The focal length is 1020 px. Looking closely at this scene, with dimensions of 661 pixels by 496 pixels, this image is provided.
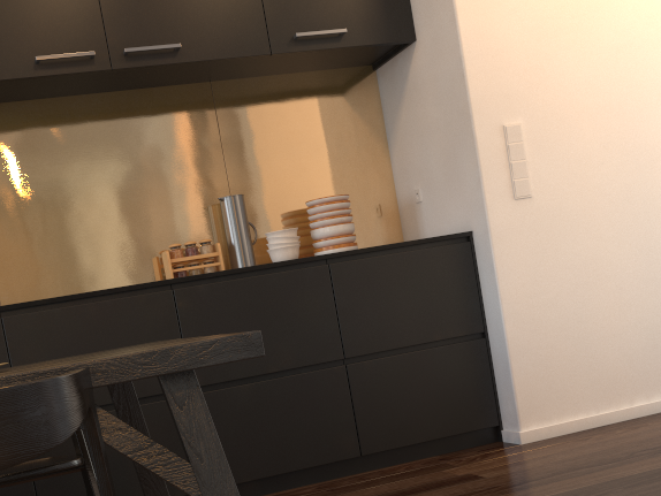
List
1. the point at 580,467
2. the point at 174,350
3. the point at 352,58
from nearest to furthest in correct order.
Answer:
the point at 174,350
the point at 580,467
the point at 352,58

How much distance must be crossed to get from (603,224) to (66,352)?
7.33ft

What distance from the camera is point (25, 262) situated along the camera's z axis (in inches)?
171

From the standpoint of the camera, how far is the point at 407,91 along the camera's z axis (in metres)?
4.67

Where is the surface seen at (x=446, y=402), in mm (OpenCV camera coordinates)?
(476, 631, 4144)

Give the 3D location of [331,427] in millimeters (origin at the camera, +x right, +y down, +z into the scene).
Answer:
(3, 708, 3977)

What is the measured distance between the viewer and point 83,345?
3.70 meters

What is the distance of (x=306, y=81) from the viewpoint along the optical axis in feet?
15.9

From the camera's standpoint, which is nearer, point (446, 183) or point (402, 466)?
point (402, 466)

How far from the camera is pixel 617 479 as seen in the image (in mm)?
3152

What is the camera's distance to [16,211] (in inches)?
172

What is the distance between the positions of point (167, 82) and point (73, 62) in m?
0.60

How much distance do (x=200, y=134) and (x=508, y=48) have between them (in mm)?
1385

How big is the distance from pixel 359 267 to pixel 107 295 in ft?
3.27

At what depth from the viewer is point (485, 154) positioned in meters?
4.15

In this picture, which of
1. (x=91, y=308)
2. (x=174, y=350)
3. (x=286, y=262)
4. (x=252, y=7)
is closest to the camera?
(x=174, y=350)

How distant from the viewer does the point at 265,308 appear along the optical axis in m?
3.94

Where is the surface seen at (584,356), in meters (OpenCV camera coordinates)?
(1.05, 0.45, 4.21)

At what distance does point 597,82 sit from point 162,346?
9.89 ft

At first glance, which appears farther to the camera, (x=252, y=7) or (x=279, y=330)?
(x=252, y=7)

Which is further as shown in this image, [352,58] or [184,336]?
[352,58]

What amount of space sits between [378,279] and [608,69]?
1307mm

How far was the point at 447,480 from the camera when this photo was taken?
3586 mm
